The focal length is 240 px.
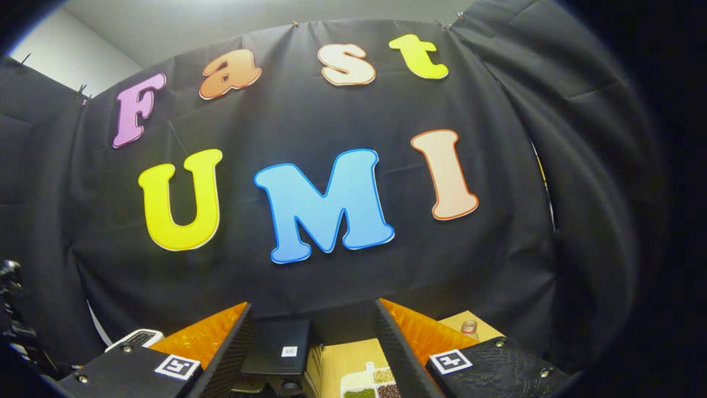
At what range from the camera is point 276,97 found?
0.63 meters

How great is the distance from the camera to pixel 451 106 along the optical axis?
0.70m

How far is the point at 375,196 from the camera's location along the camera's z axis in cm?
64.0

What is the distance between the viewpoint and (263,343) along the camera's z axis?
39.3 centimetres

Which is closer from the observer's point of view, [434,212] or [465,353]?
[465,353]

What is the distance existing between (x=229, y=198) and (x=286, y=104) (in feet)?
1.17

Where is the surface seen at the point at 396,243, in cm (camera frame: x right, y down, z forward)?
(12.2, 13.7, 64.1)

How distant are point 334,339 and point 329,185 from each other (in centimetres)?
53.4

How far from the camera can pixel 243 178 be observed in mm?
598

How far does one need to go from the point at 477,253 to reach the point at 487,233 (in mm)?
79

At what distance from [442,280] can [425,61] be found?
85.4 cm

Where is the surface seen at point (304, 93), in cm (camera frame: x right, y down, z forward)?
(-13.4, -36.8, 64.5)

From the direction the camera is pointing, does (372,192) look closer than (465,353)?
No

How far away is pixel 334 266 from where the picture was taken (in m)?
0.62

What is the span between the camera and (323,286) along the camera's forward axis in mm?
609

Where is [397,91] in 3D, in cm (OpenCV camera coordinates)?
(15.9, -38.9, 68.6)

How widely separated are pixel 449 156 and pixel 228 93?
2.396 feet

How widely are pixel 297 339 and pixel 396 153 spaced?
0.60m

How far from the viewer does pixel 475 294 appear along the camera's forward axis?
67.6 cm

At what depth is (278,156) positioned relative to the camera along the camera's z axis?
61.7cm

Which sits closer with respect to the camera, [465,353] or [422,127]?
[465,353]
